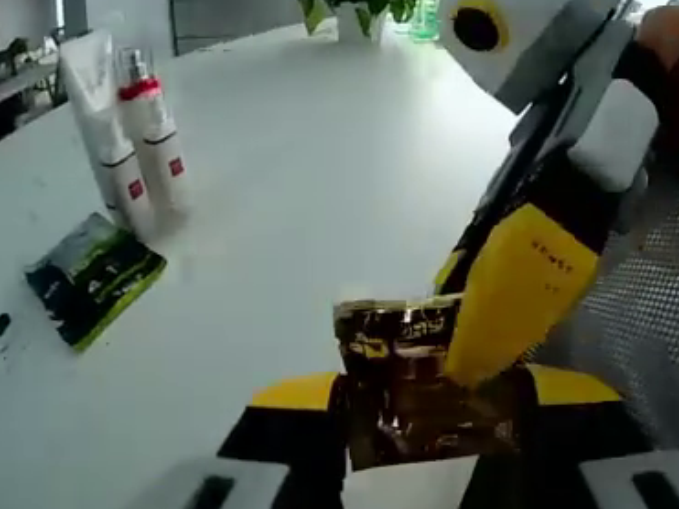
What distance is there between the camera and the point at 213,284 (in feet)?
0.936

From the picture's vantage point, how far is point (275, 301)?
0.885ft

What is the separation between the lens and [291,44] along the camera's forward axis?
1021 mm

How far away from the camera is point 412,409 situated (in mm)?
113

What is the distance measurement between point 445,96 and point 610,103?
21.70 inches

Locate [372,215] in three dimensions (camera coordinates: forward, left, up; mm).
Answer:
(337, -29, 34)

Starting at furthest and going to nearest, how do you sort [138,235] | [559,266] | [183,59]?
[183,59], [138,235], [559,266]

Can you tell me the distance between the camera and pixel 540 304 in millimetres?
93

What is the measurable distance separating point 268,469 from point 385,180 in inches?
13.43

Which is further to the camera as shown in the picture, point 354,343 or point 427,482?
point 427,482

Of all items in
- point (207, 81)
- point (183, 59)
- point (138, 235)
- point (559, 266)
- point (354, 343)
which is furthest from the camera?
point (183, 59)

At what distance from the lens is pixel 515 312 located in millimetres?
96

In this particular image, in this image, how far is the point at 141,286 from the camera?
284 mm

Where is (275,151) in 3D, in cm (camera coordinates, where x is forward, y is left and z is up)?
(45.3, 8.1, 12.1)

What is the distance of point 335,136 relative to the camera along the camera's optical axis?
474 millimetres

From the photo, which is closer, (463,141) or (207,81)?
(463,141)

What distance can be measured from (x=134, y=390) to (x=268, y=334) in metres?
0.103

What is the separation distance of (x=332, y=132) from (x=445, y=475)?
1.370ft

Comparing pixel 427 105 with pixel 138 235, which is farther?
pixel 427 105

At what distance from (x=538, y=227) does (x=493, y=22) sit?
0.299 ft

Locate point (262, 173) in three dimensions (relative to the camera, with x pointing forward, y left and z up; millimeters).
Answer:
(413, 86, 86)

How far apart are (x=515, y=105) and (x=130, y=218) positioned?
0.314m

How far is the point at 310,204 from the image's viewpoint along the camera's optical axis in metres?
0.359
